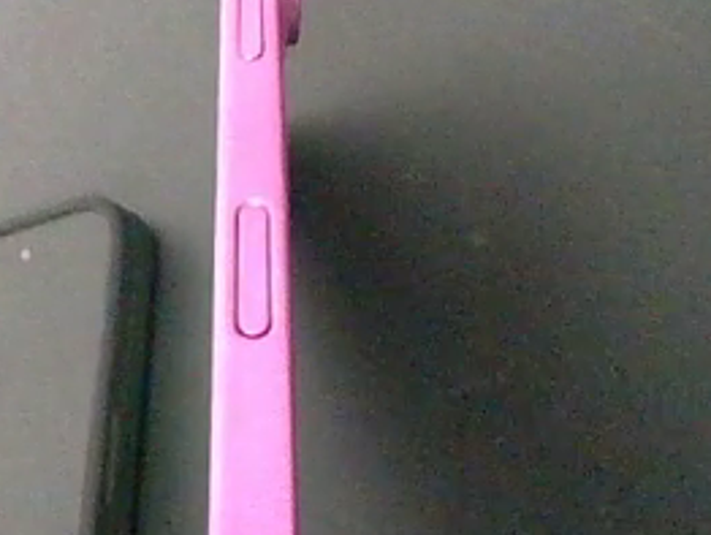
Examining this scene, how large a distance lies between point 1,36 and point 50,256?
8.9 cm

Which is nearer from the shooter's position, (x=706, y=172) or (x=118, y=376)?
(x=706, y=172)

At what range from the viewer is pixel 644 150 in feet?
0.556

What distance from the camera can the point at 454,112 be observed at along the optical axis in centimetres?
19.2

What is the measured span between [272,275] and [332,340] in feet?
0.289

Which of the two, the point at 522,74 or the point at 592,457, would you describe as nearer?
the point at 592,457

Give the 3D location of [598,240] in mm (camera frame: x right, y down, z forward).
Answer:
(37, -4, 169)

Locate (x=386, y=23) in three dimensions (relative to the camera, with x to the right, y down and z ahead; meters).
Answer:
(0.006, -0.047, 0.207)

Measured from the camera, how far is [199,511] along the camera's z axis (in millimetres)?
193

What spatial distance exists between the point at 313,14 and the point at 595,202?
0.255 feet

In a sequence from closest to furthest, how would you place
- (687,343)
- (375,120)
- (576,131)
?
(687,343) < (576,131) < (375,120)

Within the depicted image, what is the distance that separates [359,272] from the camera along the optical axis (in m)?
0.192

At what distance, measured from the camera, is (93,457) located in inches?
7.80

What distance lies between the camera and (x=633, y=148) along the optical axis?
0.171m

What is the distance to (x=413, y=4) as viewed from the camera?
205mm

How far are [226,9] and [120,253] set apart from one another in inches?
3.78

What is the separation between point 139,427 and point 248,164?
0.109m

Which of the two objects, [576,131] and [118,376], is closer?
[576,131]

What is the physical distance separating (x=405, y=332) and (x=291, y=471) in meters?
0.092

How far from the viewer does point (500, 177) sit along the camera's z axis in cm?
18.2

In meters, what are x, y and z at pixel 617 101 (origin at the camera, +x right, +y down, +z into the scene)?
(0.041, -0.026, 0.175)

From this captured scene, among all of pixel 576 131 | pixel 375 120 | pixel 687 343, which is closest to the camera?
pixel 687 343

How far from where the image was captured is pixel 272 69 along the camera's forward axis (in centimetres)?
12.0
